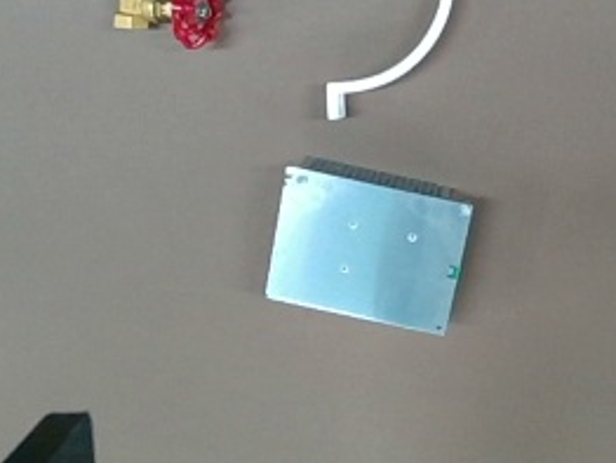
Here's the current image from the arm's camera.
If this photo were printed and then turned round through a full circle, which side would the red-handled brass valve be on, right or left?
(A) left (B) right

(A)

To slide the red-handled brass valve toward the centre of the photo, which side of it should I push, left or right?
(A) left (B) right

(A)

